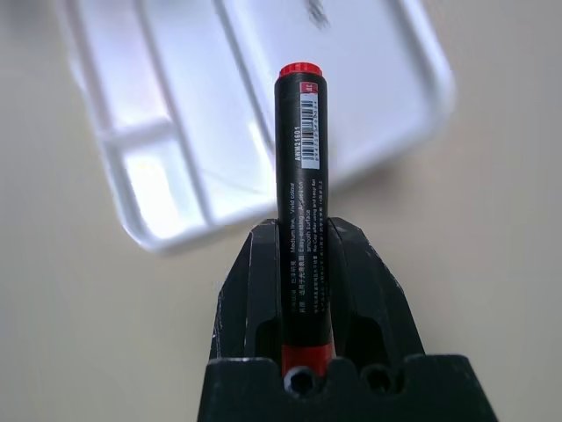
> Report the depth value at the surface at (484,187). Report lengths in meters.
0.204
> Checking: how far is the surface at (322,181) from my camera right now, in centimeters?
11.6
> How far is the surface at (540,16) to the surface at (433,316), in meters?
0.212
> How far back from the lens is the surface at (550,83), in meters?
0.222
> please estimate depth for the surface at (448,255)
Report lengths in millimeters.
195
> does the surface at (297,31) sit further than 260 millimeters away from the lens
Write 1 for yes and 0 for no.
0
